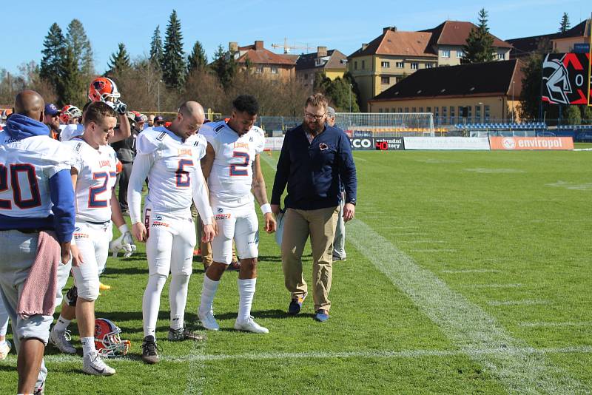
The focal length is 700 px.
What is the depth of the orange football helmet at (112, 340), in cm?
521.9
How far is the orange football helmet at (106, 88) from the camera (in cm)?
641.4
